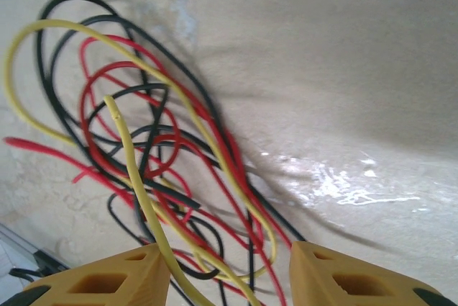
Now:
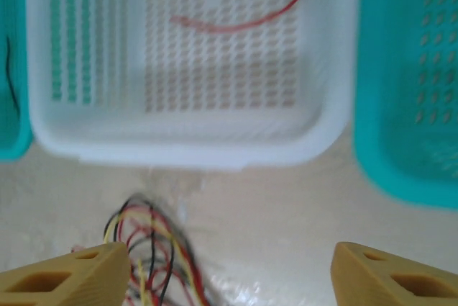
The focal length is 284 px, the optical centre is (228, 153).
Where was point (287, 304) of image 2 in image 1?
[450, 201]
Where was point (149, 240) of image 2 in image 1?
[141, 95]
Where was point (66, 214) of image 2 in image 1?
[32, 76]
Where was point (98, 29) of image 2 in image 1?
out of view
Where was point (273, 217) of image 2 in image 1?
out of view
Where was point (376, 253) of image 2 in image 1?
on the gripper
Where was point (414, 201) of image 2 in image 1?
out of view
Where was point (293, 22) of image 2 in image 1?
out of view
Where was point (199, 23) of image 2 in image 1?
out of view
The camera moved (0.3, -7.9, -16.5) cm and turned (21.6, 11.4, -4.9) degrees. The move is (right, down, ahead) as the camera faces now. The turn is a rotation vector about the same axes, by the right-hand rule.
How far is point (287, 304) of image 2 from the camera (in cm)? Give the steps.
In image 1: (450, 201)
Lens distortion: small
Corrected for the turn = (450, 201) rotated by (-21.6, -11.4, 4.9) degrees = (386, 328)
Parallax in x = 386 - 287 = 99 px
Pixels from centre = 386 - 228 = 158 px
Depth = (focal length * move right - pixels from centre * move ahead) / parallax = (284 * 0.3 - 158 * (-16.5)) / 99 = (85.2 - (-2607)) / 99 = 2692.2 / 99 = 27.2 cm
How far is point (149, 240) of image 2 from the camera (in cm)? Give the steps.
In image 1: (141, 95)
Lens distortion: small
Corrected for the turn = (141, 95) rotated by (-21.6, -11.4, 4.9) degrees = (76, 193)
Parallax in x = 76 - 149 = -73 px
Pixels from centre = 76 - 228 = -152 px
Depth = (focal length * move right - pixels from centre * move ahead) / parallax = (284 * 0.3 - (-152) * (-16.5)) / (-73) = (85.2 - 2508) / (-73) = -2422.8 / (-73) = 33.2 cm
